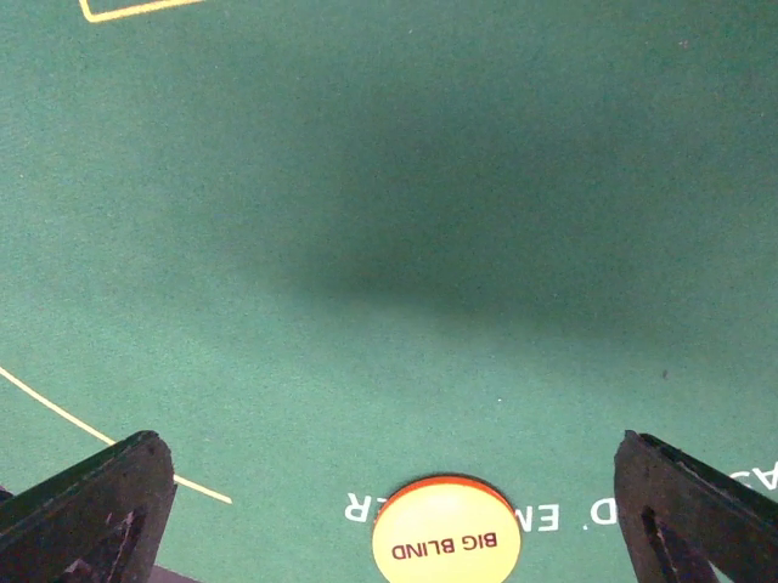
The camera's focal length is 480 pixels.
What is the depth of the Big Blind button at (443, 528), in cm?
15.6
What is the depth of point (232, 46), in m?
0.114
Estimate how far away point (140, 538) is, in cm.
8.3
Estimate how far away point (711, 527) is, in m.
0.067
